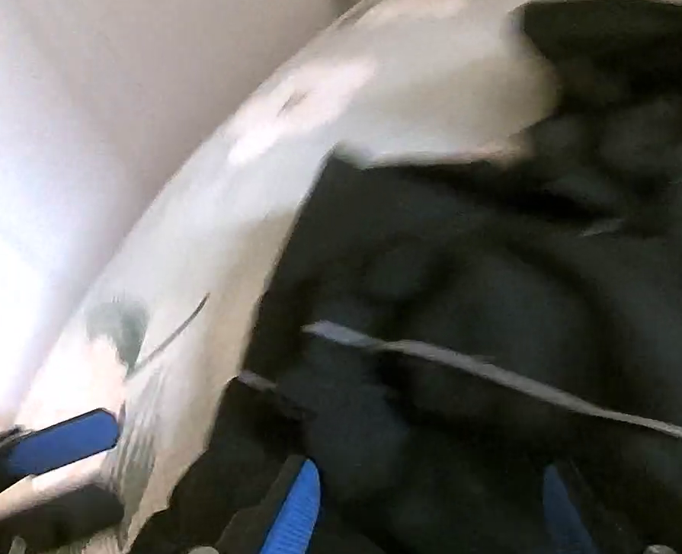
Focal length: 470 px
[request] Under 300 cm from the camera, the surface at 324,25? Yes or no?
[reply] yes
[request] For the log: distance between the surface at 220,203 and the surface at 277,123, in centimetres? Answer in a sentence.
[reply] The vector from the surface at 220,203 to the surface at 277,123 has a length of 12.6 cm.
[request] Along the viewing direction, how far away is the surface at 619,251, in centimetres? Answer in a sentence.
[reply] The surface at 619,251 is at a depth of 19.6 cm.
